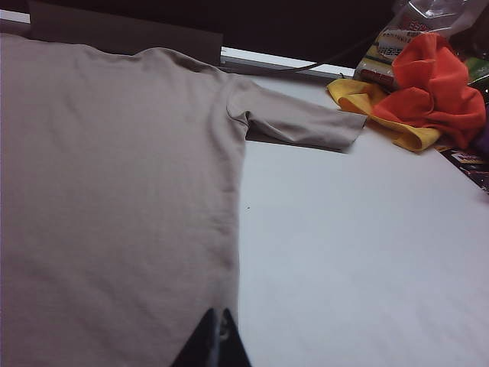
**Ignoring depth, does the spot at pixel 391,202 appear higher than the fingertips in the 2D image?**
Yes.

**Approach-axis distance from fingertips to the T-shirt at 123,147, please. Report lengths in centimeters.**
29.3 centimeters.

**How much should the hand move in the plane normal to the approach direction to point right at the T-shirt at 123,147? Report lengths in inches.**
5.5 inches to the left and 3.6 inches down.

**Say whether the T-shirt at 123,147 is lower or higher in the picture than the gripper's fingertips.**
Higher.

